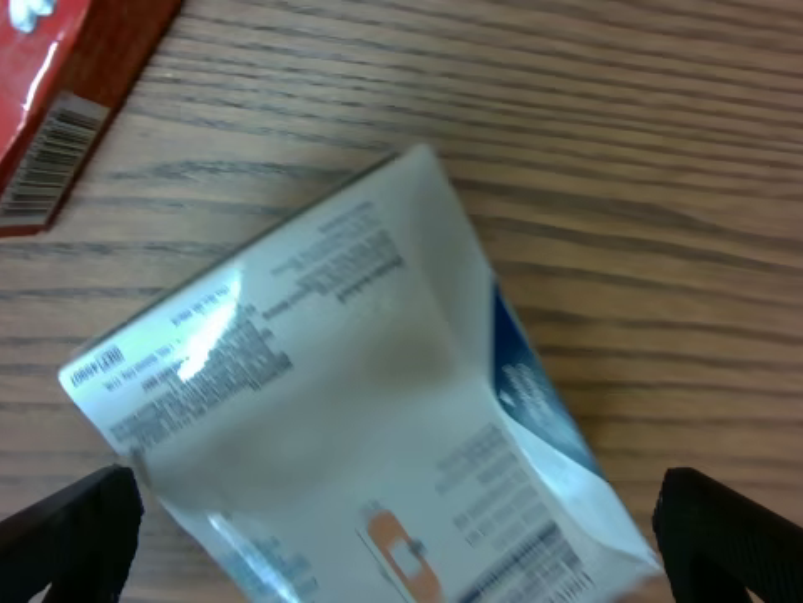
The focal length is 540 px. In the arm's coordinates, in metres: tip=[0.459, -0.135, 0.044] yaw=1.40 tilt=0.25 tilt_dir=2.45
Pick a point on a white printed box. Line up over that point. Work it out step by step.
White printed box: at (345, 386)
Going straight down, the gripper lands at: (381, 463)
Error right in the picture ≈ -0.007 m
Error up in the picture ≈ 0.016 m
Picture right, in the arm's axes = (cos(yaw), sin(yaw)) = (cos(1.40), sin(1.40)) = (0.170, 0.985)
Picture up, in the arm's axes = (-sin(yaw), cos(yaw)) = (-0.985, 0.170)
Move = error right × picture right + error up × picture up = -0.007 × (0.170, 0.985) + 0.016 × (-0.985, 0.170) = (-0.017, -0.004) m
Goal = tip + move = (0.459, -0.135) + (-0.017, -0.004) = (0.442, -0.139) m
Distance to move = √((-0.017)² + (-0.004)²) = 0.017 m
Lined up before moving (within 0.02 m)? 0.017 < 0.02, so yes
